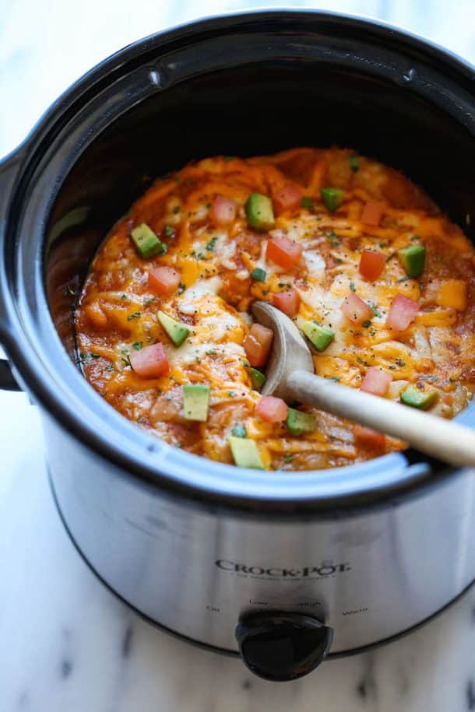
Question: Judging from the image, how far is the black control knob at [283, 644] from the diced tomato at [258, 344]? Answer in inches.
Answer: 6.1 in

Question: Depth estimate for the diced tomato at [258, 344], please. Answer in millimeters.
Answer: 679 mm

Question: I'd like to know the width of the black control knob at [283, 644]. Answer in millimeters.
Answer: 40 mm

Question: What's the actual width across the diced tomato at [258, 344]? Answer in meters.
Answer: 0.014 m

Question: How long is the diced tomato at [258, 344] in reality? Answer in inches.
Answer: 0.8 in

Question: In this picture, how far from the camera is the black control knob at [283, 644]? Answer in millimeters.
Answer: 596 mm

